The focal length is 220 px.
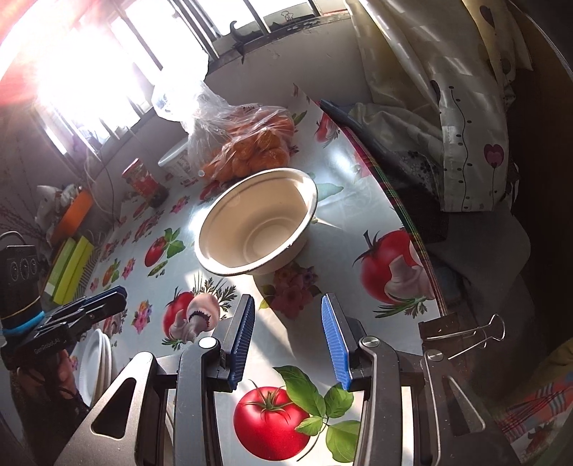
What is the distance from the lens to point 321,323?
16.7cm

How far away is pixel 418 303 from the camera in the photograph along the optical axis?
0.140 meters

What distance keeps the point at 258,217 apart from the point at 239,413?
20.8 centimetres

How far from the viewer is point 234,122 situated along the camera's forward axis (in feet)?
1.117

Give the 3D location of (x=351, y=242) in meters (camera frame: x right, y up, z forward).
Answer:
(0.061, 0.001, 0.199)

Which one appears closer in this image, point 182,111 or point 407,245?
point 407,245

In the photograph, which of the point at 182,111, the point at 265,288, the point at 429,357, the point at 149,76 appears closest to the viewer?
the point at 429,357

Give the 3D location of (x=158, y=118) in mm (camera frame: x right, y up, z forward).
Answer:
(-366, 357, 481)

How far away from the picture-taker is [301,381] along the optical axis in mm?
144

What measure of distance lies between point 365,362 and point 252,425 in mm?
134

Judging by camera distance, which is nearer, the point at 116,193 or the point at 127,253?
the point at 127,253

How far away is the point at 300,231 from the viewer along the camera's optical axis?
163mm

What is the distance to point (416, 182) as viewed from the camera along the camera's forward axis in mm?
366

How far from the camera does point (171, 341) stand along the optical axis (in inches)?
8.75

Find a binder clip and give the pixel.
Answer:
(473, 332)

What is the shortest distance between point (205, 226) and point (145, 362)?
183mm

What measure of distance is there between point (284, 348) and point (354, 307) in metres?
0.066

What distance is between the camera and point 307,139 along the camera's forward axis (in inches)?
13.85
